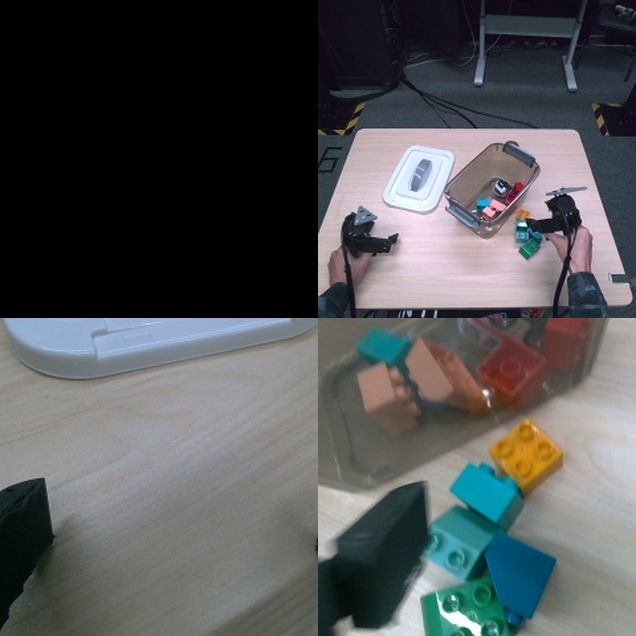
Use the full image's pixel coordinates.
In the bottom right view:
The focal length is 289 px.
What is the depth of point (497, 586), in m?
0.132
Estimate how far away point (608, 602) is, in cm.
15.1
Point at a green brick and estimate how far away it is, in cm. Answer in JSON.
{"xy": [464, 612], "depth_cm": 14.0}
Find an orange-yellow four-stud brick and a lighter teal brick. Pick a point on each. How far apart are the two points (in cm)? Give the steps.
Orange-yellow four-stud brick: pixel (527, 453), depth ~ 16.5 cm
Lighter teal brick: pixel (457, 540), depth ~ 14.4 cm
Difference across the image ~ 5.7 cm
Depth difference = 16.5 - 14.4 = 2.1 cm
Straight-line distance = sqrt(difference across the image**2 + depth difference**2) = sqrt(5.7**2 + 2.1**2) = 6.1 cm
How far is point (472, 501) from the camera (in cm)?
14.7
